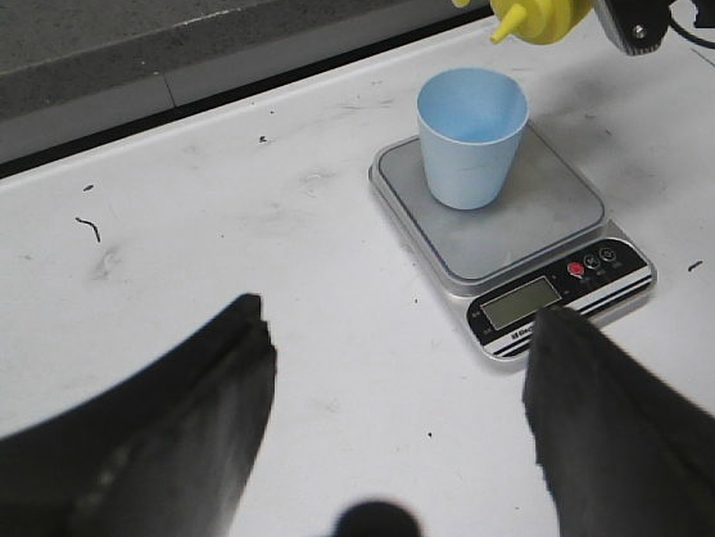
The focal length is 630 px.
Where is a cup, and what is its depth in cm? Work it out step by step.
Pixel: (471, 109)
Edge pixels: (473, 68), (473, 208)
Size in the image = 208 − 68 = 140 px
Physical size ≈ 9.9 cm
Depth = focal length × physical size / size in the image = 630 × 9.9 / 140 = 44.5 cm
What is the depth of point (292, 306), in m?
0.455
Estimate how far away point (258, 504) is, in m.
0.371
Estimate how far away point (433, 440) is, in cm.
39.5
